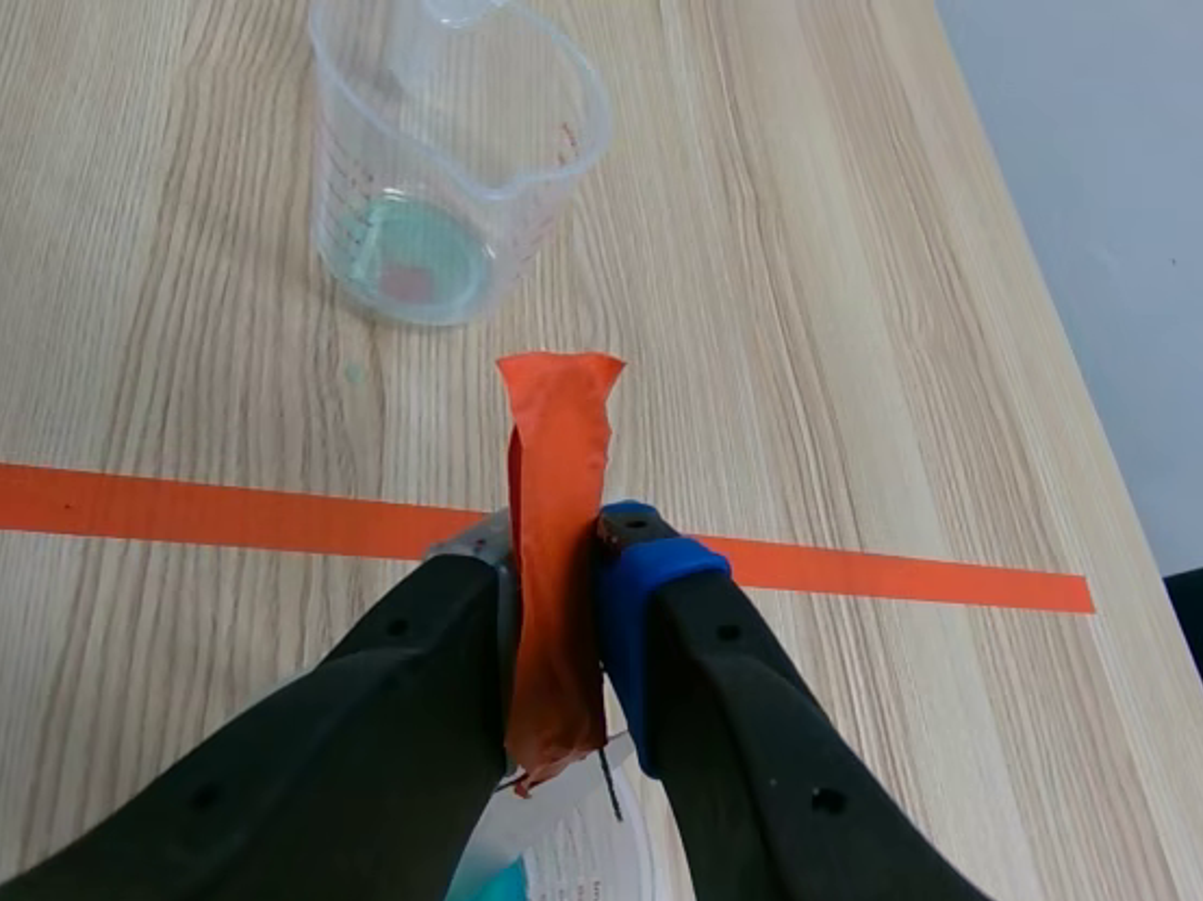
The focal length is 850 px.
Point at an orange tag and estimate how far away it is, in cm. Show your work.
Position in the image: (556, 461)
Edge pixels: (560, 354), (569, 762)
Span in the image = sqrt((569 - 560)**2 + (762 - 354)**2) = 408 px
Actual span ~ 5.7 cm
Distance = focal length * actual span / span in the image = 850 * 5.7 / 408 = 11.9 cm
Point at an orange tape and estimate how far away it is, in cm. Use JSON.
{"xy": [7, 498], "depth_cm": 22.9}
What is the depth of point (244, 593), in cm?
24.6
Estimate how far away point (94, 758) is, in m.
0.212
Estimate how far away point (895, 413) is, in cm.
41.3
